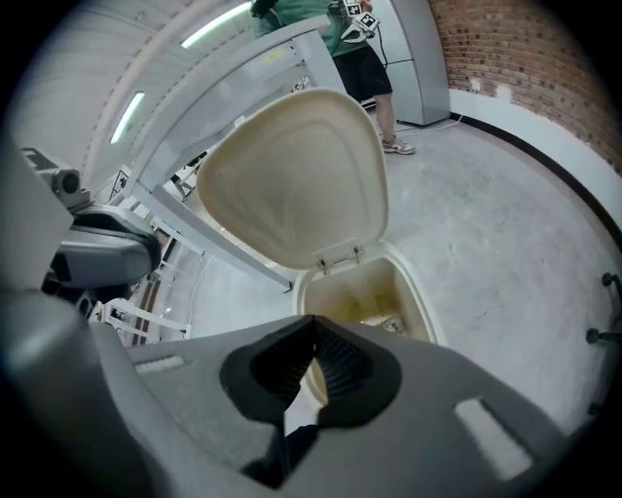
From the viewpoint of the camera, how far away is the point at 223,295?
1030mm

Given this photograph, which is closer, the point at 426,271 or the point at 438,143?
the point at 426,271

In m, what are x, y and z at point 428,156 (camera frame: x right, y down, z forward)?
(0.831, -0.656, 0.768)

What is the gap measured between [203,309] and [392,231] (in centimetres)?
150.8

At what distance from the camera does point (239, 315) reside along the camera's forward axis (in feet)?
2.829

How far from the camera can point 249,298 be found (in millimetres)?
894

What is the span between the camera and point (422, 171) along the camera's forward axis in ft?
2.411

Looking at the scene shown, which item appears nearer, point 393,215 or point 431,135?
point 393,215

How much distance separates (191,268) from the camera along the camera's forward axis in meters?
1.589

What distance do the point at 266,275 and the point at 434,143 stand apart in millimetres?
1508

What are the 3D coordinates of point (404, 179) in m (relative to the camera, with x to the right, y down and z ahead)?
(0.580, -0.431, 0.775)

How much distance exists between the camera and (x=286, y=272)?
840mm

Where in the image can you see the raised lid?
[292,175]

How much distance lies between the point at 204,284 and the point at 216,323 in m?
0.507

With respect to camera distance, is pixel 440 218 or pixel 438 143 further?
pixel 438 143

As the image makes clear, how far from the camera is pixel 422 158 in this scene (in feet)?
2.573

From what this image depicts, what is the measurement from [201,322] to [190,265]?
3.313 feet

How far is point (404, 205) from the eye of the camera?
0.692 metres

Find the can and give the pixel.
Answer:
(384, 322)
